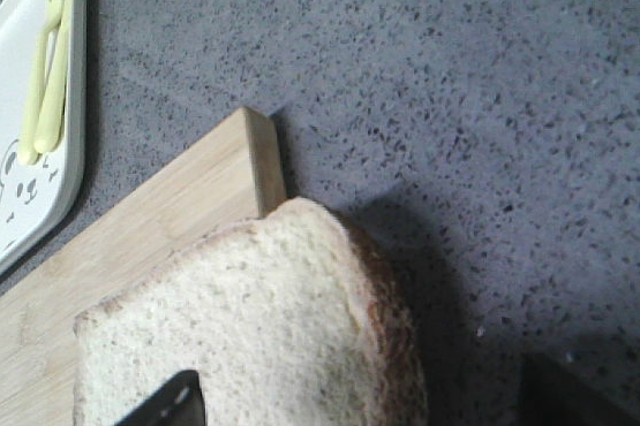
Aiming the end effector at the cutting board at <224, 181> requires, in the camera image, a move up.
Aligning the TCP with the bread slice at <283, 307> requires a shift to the left.
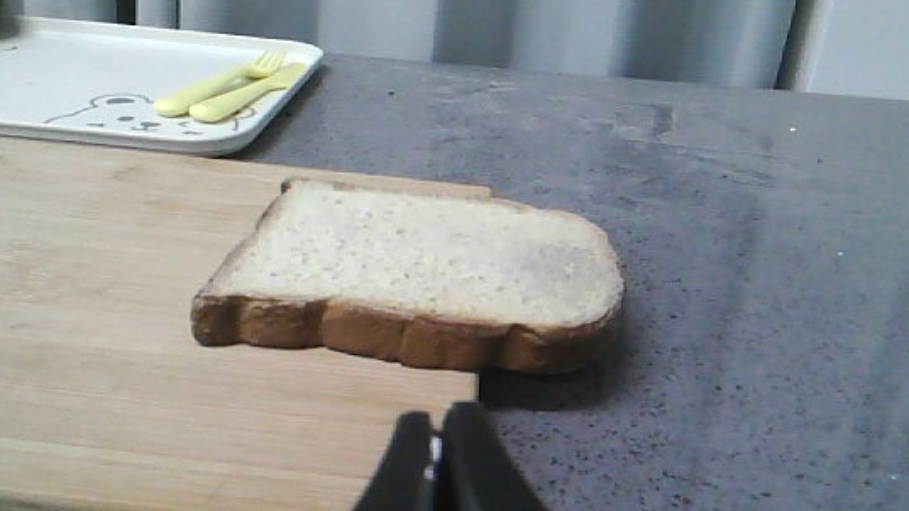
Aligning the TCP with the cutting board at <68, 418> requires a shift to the left.
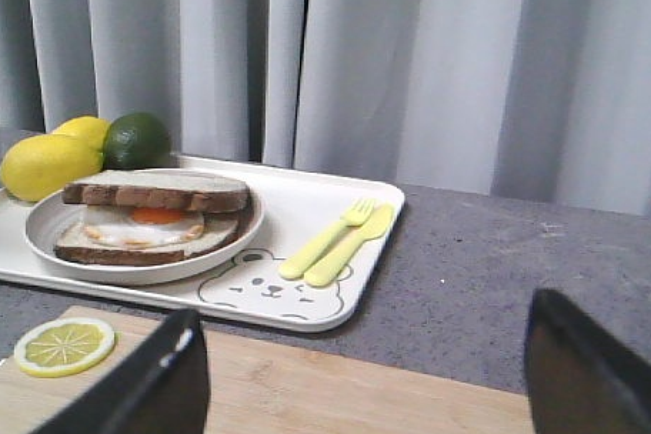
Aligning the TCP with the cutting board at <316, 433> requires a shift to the left.
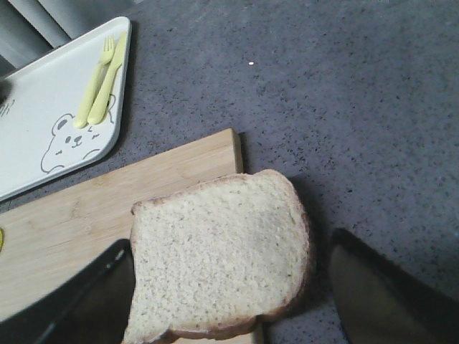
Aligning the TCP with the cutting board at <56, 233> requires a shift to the left.
